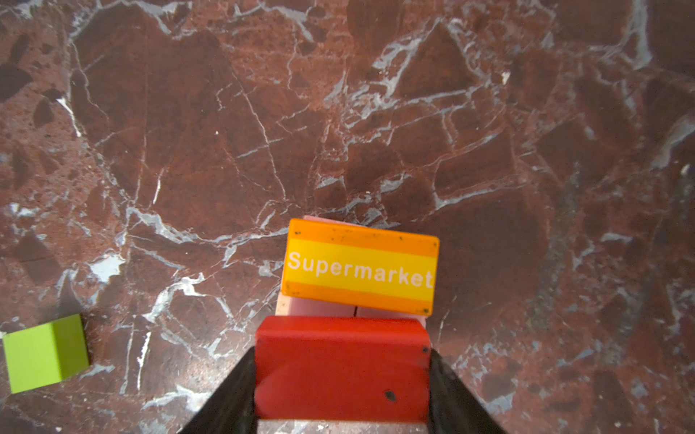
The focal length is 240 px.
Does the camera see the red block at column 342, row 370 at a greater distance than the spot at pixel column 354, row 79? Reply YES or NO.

NO

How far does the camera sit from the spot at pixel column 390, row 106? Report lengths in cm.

Approximately 13.9 cm.

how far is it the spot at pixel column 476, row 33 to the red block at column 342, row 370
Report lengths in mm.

Straight line: 173 mm.

